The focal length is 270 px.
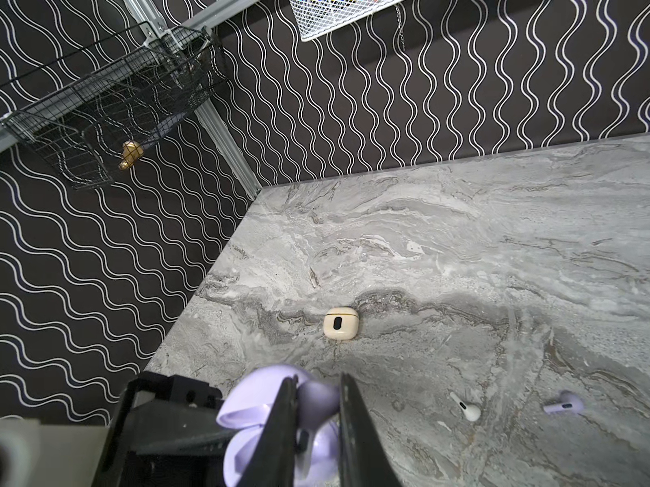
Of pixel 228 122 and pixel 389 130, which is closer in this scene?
pixel 389 130

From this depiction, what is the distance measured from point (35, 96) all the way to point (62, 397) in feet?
1.565

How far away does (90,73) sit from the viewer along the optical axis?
1.621 ft

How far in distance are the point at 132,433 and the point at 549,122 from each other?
70.6 centimetres

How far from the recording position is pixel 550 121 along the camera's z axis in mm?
512

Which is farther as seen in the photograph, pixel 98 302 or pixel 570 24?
pixel 98 302

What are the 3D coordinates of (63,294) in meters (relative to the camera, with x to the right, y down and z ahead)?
(-0.453, 0.082, 0.460)

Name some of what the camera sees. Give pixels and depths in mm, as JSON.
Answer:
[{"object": "white earbud", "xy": [467, 408], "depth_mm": 298}, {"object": "shut cream case", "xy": [341, 324], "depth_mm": 403}, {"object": "lavender earbud", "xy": [319, 398], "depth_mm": 80}]

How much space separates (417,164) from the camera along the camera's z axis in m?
0.655

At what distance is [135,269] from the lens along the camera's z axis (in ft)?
1.851

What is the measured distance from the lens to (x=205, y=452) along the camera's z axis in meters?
0.141

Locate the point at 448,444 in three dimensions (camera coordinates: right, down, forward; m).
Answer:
(0.129, 0.197, 0.294)

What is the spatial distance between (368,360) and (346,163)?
1.594 feet

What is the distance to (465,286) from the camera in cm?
39.7

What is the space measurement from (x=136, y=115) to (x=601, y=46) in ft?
2.784

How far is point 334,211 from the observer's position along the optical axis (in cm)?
62.2

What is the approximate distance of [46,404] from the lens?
0.441 metres

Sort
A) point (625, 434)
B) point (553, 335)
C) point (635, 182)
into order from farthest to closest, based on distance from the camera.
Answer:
point (635, 182) → point (553, 335) → point (625, 434)
